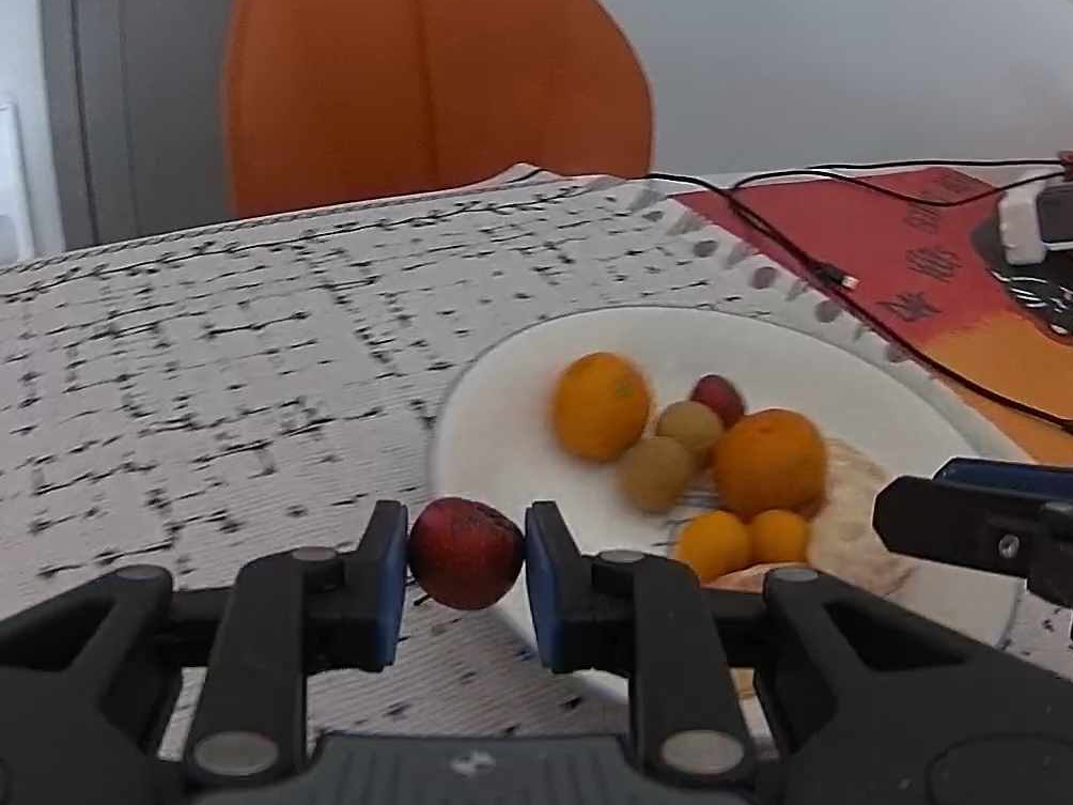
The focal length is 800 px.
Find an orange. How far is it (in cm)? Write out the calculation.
Position in the image: (600, 407)
Edge pixels: (576, 455), (624, 359)
Size in pixels = √((624 - 576)² + (455 - 359)²) = 107 px
Physical size ≈ 3.9 cm
Depth = focal length · physical size / size in pixels = 800 · 3.9 / 107 = 29.2 cm
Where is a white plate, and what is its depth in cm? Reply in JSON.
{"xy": [493, 450], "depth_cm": 26.4}
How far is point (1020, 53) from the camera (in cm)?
67.2
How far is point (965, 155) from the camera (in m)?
0.768
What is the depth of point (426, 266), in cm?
41.7
